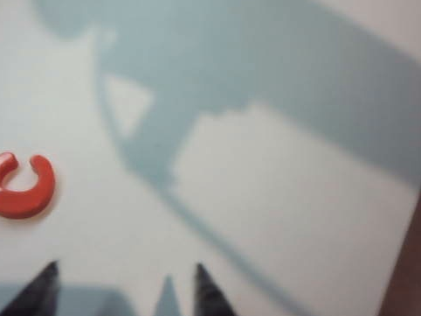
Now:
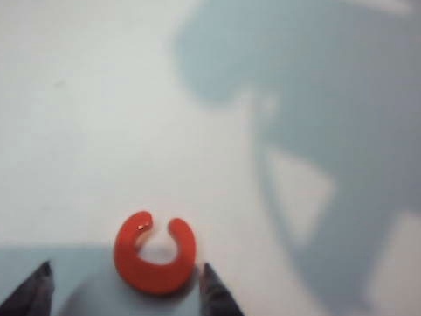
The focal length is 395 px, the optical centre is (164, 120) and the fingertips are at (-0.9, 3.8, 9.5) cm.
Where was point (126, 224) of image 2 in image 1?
out of view
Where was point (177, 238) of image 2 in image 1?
[37, 170]
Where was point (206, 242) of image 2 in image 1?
[66, 178]
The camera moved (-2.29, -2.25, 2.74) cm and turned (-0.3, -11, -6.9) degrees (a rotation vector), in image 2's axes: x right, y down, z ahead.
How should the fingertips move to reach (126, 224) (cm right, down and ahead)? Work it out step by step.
Same point in image 1: out of view, so can't triangulate
Depth ≈ 11.9 cm
Right of the camera = (x - centre x) · depth / focal length = (126 - 164) · 11.9 / 395 = -1.1 cm
Down from the camera = (y - centre y) · depth / focal length = (224 - 120) · 11.9 / 395 = 3.1 cm
Offset = (right, down, depth) - fingertips = (-1.1, 3.1, 11.9) - (-0.9, 3.8, 9.5) = (-0.2, -0.7, 2.4) cm
Would the fingertips close on that exact spot? no
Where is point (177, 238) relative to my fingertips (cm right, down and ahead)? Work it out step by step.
Same point in image 1: (37, 170)
Lens distortion: small
Without the rotation = (37, 170) rotated by (0.3, 11, 6.9) degrees = (112, 155)
Shift in y = 155 - 238 = -83 px
Pixels from centre = 155 - 120 = 35 px
Depth = (focal length · move down - pixels from centre · move ahead) / shift = (395 · (-2.25) - 35 · 2.74) / (-83) = (-888.75 - 95.9) / (-83) = -984.65 / (-83) = 11.9 cm
Right of the camera = (x - centre x) · depth / focal length = (177 - 164) · 11.9 / 395 = 0.4 cm
Down from the camera = (y - centre y) · depth / focal length = (238 - 120) · 11.9 / 395 = 3.6 cm
Offset = (right, down, depth) - fingertips = (0.4, 3.6, 11.9) - (-0.9, 3.8, 9.5) = (1.3, -0.2, 2.4) cm
Would the fingertips close on that exact spot? no
